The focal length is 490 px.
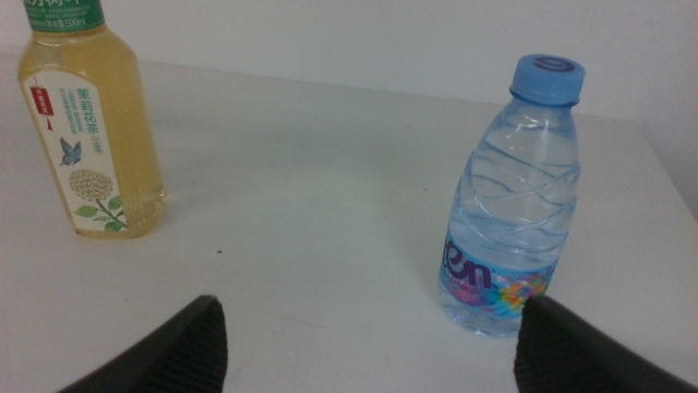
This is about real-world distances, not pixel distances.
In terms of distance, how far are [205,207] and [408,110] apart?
0.283 m

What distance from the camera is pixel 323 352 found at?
290mm

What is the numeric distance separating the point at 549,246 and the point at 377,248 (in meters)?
0.140

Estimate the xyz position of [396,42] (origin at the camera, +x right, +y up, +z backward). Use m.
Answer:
(0.057, 0.184, -0.594)

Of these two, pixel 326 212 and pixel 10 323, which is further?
pixel 326 212

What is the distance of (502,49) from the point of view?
57.4cm

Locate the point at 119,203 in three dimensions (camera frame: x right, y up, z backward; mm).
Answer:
(-160, -6, -346)

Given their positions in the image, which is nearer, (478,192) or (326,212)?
(478,192)

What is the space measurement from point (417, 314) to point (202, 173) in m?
0.238

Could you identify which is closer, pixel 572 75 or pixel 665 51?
pixel 572 75

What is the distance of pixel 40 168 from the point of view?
44.0 cm

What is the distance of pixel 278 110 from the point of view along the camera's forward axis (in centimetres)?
56.4

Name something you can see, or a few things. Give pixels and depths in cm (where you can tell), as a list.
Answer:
- tea bottle [93, 121]: 30.2 cm
- water bottle [513, 207]

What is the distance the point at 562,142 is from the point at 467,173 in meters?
0.050

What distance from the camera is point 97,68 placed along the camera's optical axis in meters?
0.286

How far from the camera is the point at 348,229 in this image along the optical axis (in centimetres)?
38.6

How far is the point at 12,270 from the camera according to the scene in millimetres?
336

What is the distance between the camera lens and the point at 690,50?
0.533m
